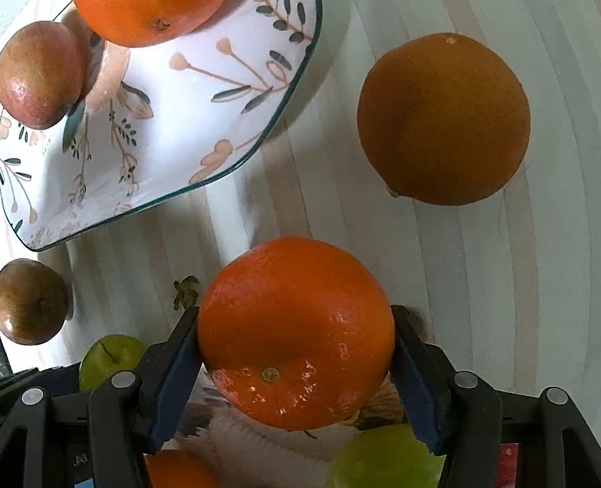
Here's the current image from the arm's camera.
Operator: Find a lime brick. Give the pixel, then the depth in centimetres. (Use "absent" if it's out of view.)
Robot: absent
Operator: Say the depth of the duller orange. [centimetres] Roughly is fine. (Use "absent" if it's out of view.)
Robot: 7
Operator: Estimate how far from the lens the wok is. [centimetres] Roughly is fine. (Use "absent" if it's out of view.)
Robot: absent
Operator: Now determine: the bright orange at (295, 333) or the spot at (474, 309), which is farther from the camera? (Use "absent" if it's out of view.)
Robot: spot at (474, 309)
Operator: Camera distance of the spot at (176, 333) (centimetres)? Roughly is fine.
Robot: 10
